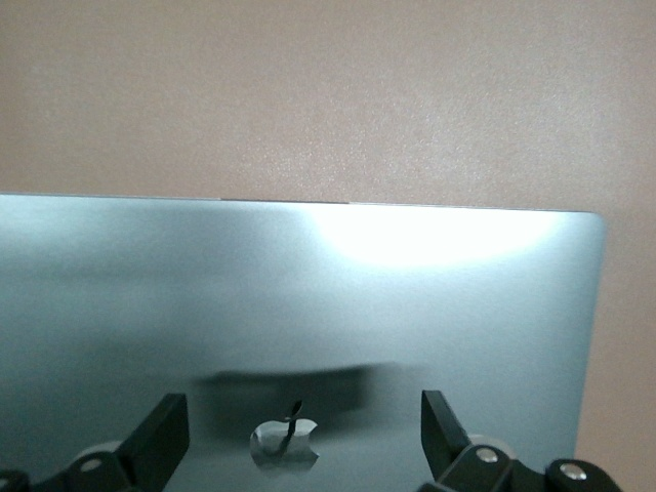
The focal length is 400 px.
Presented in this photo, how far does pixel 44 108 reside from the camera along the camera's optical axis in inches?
6.15

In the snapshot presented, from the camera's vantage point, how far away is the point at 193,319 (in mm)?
169

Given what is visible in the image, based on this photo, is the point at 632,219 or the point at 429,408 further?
the point at 632,219

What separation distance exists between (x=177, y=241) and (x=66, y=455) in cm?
10.4

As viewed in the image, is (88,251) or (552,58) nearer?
(88,251)

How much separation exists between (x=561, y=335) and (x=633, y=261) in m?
0.06

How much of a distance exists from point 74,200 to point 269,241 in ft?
0.26

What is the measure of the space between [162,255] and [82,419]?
3.08 inches

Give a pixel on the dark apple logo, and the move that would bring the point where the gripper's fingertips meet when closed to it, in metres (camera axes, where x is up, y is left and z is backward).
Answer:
(285, 448), offset (-0.029, 0.011, -0.019)

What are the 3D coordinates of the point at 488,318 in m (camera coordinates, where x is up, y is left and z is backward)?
(-0.033, -0.076, -0.192)

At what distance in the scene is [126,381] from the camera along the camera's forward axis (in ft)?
0.55

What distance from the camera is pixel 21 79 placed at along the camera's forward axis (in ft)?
0.51

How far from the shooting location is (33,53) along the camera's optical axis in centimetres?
15.3

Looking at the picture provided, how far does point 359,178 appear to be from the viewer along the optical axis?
0.18 meters

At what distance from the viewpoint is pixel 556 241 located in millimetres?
193

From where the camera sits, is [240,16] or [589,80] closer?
[240,16]

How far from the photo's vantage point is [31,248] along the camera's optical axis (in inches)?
6.16

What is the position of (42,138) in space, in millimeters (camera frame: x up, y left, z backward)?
(45, 115, -157)
